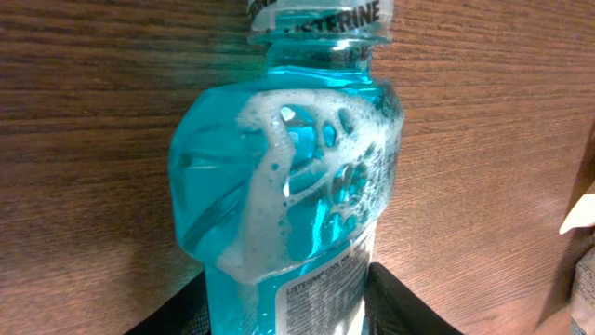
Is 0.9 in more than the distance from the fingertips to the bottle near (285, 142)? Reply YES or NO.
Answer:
NO
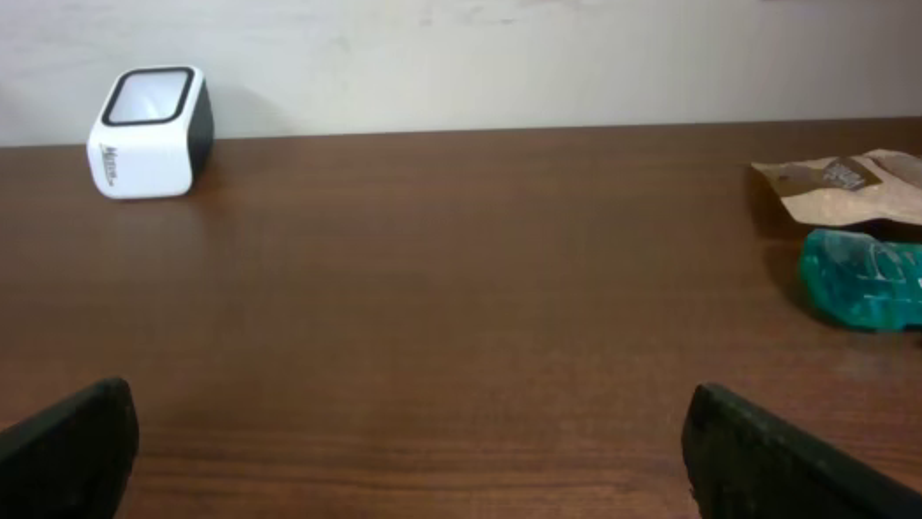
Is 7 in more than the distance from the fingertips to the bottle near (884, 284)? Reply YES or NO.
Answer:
NO
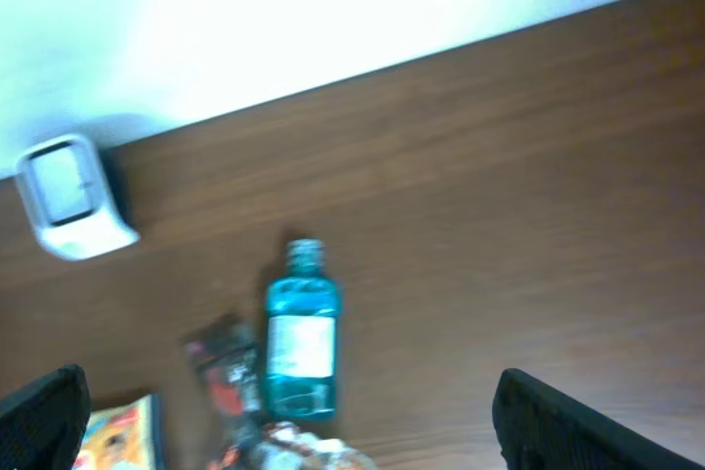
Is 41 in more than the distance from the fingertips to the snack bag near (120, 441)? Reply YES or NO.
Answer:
YES
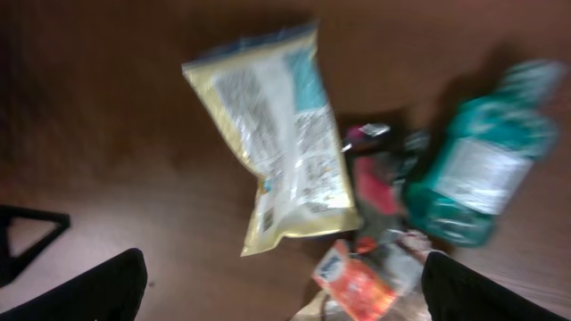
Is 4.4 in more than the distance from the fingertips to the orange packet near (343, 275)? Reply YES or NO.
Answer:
NO
